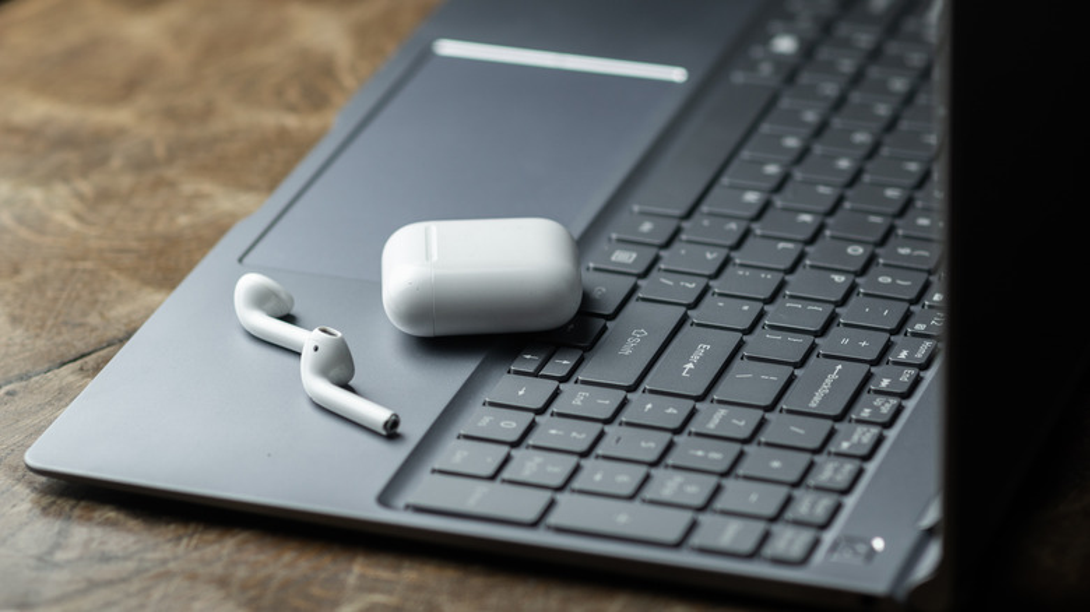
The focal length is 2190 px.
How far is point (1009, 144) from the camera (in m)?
0.479
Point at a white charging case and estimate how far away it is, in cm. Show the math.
Location: (481, 277)
Edges: (382, 280), (579, 273)
Size in pixels = √((579 - 382)² + (280 - 273)²) = 197 px
Physical size ≈ 5.4 cm
Distance = focal length · physical size / size in pixels = 2190 · 5.4 / 197 = 60.0 cm
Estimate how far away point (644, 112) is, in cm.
72.5
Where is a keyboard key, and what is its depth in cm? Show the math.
Location: (480, 499)
Edges: (414, 492), (548, 506)
Size in pixels = √((548 - 414)² + (506 - 492)²) = 135 px
Physical size ≈ 3.3 cm
Distance = focal length · physical size / size in pixels = 2190 · 3.3 / 135 = 53.5 cm
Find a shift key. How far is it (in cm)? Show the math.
Location: (630, 345)
Edges: (584, 383), (679, 306)
Size in pixels = √((679 - 584)² + (383 - 306)²) = 122 px
Physical size ≈ 3.3 cm
Distance = focal length · physical size / size in pixels = 2190 · 3.3 / 122 = 59.2 cm
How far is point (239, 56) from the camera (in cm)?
80.8
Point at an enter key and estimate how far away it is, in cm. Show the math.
Location: (693, 362)
Edges: (651, 391), (734, 331)
Size in pixels = √((734 - 651)² + (391 - 331)²) = 102 px
Physical size ≈ 2.7 cm
Distance = focal length · physical size / size in pixels = 2190 · 2.7 / 102 = 58.0 cm
